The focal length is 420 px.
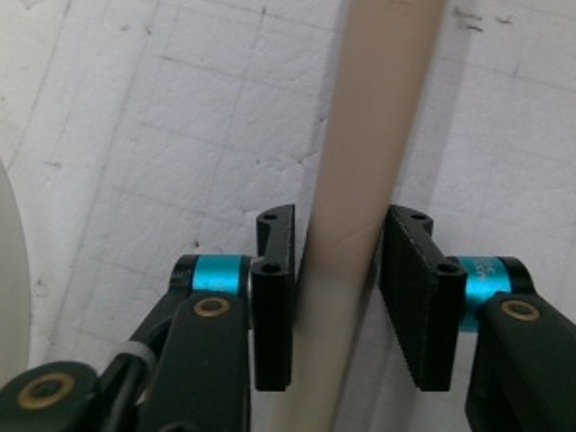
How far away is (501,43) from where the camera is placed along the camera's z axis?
11.2cm

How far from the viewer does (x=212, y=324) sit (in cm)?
6.3

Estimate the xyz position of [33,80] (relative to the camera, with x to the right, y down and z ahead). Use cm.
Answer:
(-7.3, -3.9, 12.1)

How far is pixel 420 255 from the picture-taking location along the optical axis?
7.4cm

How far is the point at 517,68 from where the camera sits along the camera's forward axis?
0.11 metres

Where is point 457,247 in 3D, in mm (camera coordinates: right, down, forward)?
(45, 8, 108)

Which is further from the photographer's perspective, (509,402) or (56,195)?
(56,195)

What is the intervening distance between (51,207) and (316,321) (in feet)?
0.27

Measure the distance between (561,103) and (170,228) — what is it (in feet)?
0.36

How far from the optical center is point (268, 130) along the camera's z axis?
0.12 meters

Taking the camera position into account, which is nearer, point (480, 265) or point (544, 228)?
point (480, 265)

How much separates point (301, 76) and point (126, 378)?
3.41 inches

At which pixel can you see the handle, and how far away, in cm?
(366, 145), 9.1 cm

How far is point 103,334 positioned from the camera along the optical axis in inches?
4.46

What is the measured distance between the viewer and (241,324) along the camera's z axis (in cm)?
6.3

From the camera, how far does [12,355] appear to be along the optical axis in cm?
10.9

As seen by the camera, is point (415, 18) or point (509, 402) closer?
point (509, 402)

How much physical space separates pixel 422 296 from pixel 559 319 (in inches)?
0.83
